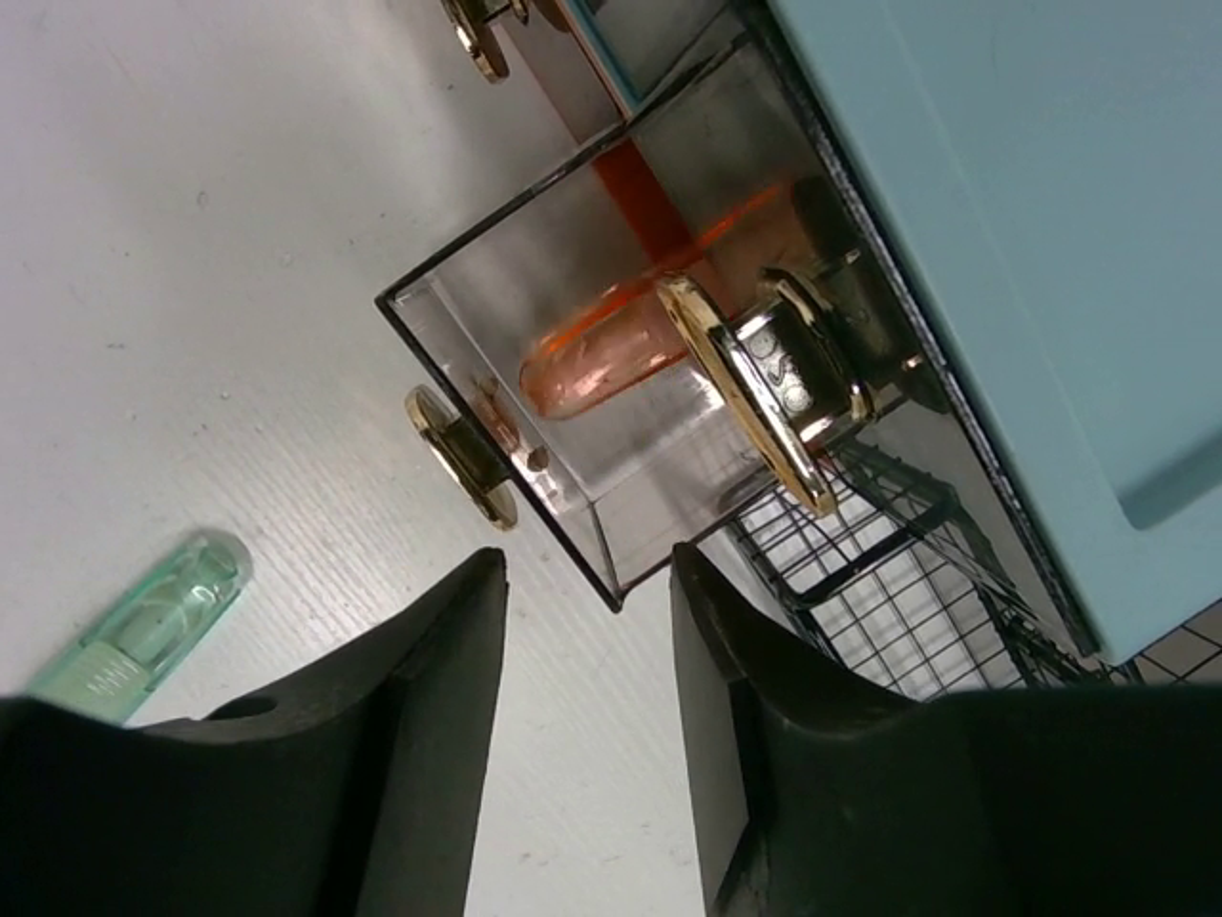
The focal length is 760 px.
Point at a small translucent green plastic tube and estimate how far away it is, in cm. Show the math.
Location: (107, 673)
Edges: (119, 600), (177, 663)
Size in the image = √((177 - 119)² + (663 - 600)²) = 86 px
Actual size ≈ 2.4 cm
Depth = focal length × actual size / size in the image = 760 × 2.4 / 86 = 21.2 cm
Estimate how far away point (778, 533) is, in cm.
23.6
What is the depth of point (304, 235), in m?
0.196
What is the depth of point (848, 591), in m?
0.245
